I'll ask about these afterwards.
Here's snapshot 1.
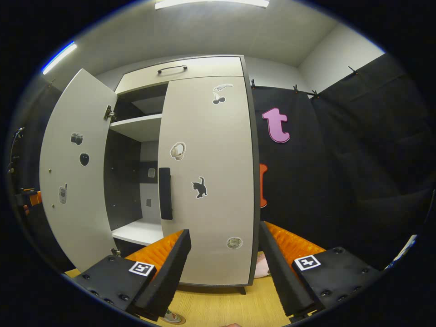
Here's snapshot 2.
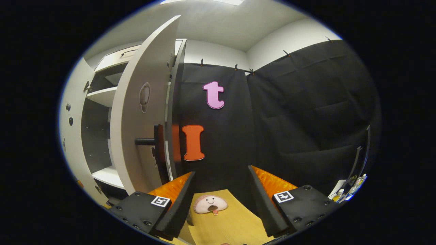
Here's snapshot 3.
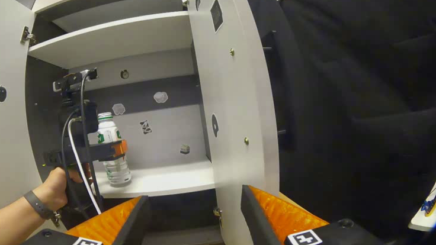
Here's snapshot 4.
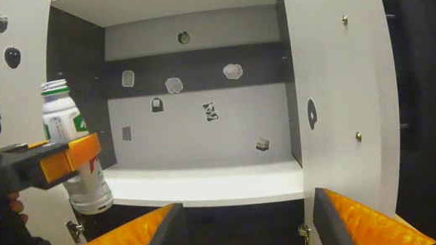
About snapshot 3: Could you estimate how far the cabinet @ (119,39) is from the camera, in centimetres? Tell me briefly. 41.5 centimeters from the camera.
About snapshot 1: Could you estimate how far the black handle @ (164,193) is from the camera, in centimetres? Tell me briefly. It's roughly 33.9 centimeters from the lens.
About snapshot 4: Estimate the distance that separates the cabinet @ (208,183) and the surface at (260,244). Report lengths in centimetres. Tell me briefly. Looks like 21.1 centimeters.
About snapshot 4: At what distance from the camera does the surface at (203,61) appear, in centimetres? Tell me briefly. I'd say 69.5 centimeters.
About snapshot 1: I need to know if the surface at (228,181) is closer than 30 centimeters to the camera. no
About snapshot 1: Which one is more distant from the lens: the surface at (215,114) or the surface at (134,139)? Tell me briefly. That would be the surface at (134,139).
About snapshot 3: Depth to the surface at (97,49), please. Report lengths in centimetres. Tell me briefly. It's 44.1 centimeters away.
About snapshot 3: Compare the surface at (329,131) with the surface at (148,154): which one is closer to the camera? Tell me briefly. Should be the surface at (148,154).
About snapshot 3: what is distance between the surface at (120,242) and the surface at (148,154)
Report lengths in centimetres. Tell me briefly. Roughly 63.3 centimeters.
